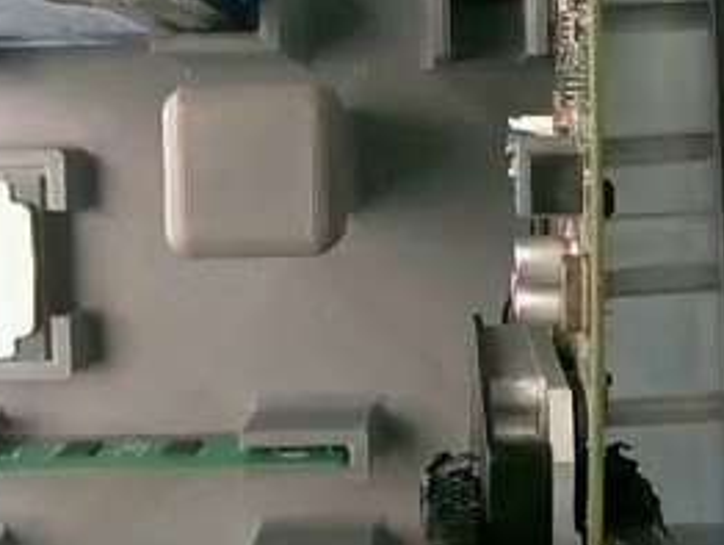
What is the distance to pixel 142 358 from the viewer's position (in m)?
0.334

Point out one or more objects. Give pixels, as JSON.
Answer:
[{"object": "gpu", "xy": [570, 31]}]

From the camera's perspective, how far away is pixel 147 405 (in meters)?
0.335

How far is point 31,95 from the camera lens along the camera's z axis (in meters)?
0.326

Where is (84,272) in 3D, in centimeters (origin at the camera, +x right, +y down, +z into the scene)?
(-8.1, -0.1, 33.2)

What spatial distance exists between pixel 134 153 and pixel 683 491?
19.4 centimetres

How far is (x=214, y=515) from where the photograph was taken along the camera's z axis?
0.338 m

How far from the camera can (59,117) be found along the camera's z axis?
0.326 meters

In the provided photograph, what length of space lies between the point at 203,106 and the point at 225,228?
0.021 metres

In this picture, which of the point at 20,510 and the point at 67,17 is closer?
the point at 67,17

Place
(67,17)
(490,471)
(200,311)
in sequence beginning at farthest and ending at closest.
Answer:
(200,311)
(67,17)
(490,471)

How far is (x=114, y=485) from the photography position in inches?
13.36

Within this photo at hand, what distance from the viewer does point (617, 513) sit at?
0.456 feet

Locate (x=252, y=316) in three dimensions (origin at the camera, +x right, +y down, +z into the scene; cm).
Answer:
(-3.1, 1.3, 33.0)

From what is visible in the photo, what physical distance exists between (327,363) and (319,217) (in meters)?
0.150

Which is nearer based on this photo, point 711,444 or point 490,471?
point 490,471

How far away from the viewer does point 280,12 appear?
11.21 inches
